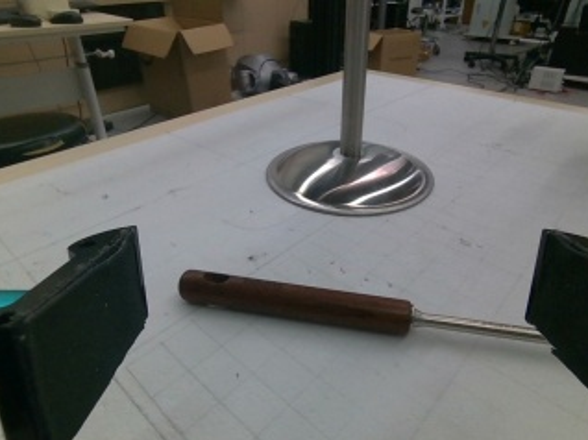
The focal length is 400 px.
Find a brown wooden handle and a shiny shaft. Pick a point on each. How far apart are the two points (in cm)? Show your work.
Brown wooden handle: pixel (381, 315), depth ≈ 20.3 cm
Shiny shaft: pixel (457, 324), depth ≈ 20.5 cm
Offset in the image plane ≈ 4.0 cm
Depth offset = 20.5 - 20.3 = 0.2 cm
Distance = sqrt(offset in the image plane^2 + depth offset^2) = sqrt(4.0^2 + 0.2^2) = 4.0 cm
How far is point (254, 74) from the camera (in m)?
2.553
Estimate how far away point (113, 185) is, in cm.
34.9
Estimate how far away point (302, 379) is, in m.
0.185
